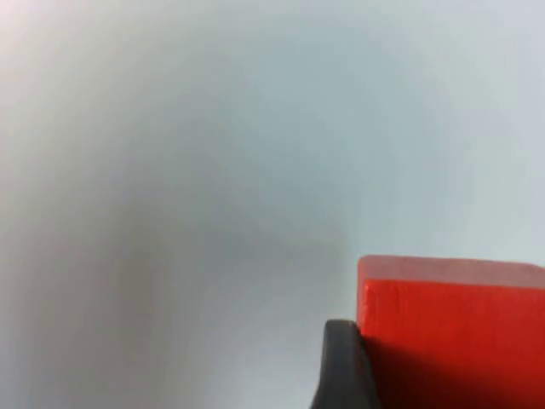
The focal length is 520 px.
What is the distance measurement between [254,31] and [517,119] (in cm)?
14.8

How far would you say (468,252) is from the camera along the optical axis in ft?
0.891

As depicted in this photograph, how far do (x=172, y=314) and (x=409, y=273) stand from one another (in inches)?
6.41

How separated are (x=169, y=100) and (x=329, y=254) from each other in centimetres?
11.4

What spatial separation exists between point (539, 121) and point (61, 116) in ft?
0.819

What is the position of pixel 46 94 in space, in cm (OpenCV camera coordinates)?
(-11.3, -6.3, 26.2)

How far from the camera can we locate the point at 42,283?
0.252m

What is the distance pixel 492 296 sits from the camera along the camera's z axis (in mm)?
107

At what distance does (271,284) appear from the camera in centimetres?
26.1

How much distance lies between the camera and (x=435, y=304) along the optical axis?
0.108m

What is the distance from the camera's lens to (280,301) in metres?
0.261

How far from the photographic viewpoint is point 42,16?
26.6cm

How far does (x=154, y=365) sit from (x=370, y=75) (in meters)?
0.185

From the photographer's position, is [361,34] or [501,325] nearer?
[501,325]

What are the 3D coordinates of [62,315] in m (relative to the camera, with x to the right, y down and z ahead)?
(-0.100, 0.046, 0.251)

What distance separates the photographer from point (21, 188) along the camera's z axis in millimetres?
256

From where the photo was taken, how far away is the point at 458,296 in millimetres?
108

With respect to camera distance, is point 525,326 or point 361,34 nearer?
point 525,326

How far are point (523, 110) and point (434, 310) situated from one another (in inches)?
8.49

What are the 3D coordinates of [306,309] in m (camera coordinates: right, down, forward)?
(0.018, 0.046, 0.261)

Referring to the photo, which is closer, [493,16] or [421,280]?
[421,280]
